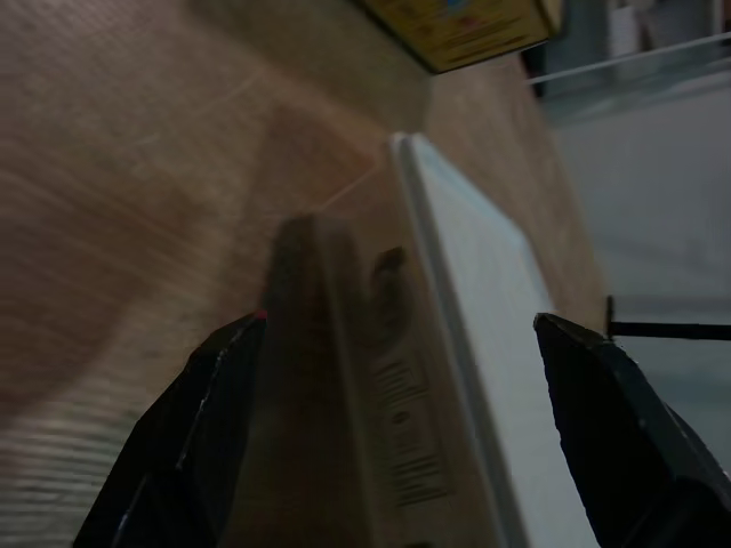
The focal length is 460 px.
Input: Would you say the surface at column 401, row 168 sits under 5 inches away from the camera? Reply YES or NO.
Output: NO
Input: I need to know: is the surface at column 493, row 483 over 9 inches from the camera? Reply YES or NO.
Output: NO
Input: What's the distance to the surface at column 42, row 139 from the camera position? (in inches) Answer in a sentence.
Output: It's about 4 inches away.
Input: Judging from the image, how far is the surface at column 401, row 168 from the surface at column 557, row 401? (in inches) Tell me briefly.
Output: Just about 4 inches.
